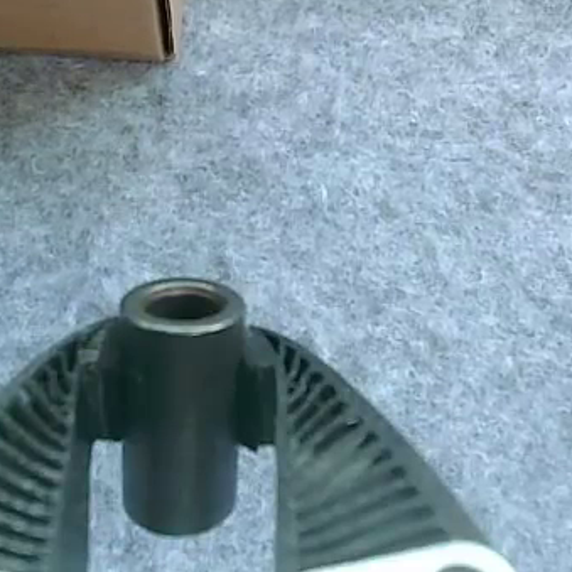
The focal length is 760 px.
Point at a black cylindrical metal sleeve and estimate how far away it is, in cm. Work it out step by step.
Location: (179, 329)
Endpoints: (125, 407), (233, 407)
Size in the image = 233 - 125 = 108 px
Actual size ≈ 1.6 cm
Distance from the camera = focal length × actual size / size in the image = 760 × 1.6 / 108 = 11.3 cm
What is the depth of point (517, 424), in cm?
18.1
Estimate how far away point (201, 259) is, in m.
0.199
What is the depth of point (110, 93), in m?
0.217
